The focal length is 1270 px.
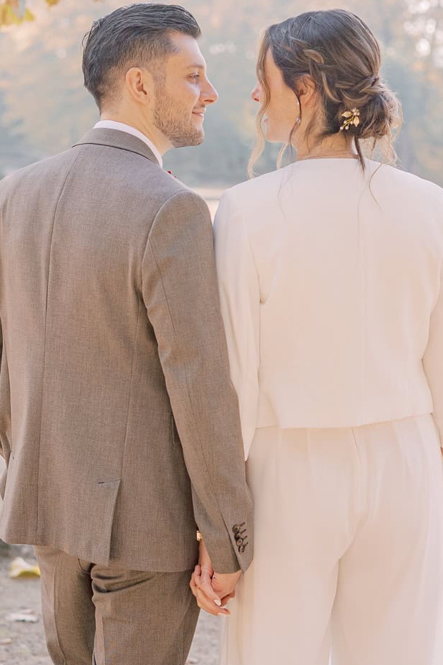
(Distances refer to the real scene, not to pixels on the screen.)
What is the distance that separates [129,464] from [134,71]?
2.52ft

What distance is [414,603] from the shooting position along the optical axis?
249 cm

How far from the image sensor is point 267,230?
7.70 feet

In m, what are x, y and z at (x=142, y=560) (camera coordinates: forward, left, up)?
(2.42, 0.15, -0.44)

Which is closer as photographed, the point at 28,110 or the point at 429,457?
the point at 429,457

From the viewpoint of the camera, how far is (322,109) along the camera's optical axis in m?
2.38

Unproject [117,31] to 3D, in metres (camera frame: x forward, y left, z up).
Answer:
(2.47, 0.20, 0.58)

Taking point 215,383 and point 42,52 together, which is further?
point 42,52

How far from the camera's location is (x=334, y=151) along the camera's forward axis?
7.92 ft

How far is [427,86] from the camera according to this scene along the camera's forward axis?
158 feet

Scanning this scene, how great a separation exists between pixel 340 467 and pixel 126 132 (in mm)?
781

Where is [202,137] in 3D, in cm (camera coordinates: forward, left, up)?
(271, 4, 41)

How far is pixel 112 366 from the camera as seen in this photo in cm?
243

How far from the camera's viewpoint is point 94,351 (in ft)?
7.99

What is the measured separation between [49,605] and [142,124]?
1.01m

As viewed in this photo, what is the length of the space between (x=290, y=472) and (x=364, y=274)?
401 millimetres

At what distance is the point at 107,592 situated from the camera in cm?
249

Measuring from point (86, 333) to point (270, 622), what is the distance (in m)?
0.67

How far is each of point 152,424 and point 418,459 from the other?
52 centimetres

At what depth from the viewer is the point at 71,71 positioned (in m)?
46.2
